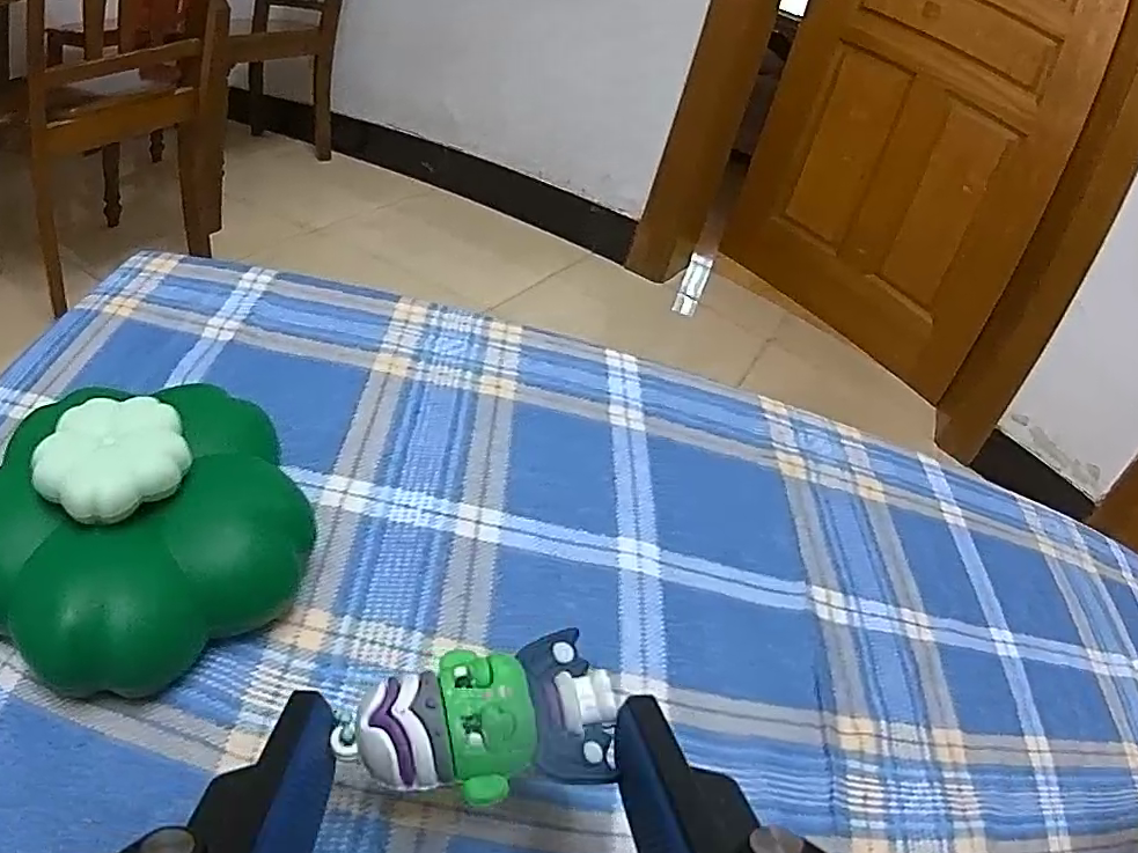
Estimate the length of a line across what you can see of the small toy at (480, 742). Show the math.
Actual span ≈ 2.7 cm
Edge pixels: (464, 650), (491, 804)
Span in the image = √((491 − 464)² + (804 − 650)²) = 156 px
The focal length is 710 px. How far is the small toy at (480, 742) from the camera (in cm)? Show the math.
Depth = focal length × actual span ÷ span in the image = 710 × 2.7 ÷ 156 = 12.3 cm
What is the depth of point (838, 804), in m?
0.158
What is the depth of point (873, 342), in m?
1.647
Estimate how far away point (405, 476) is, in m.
0.211
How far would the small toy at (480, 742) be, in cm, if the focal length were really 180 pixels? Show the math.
Depth = focal length × actual span ÷ span in the image = 180 × 2.7 ÷ 156 = 3.1 cm
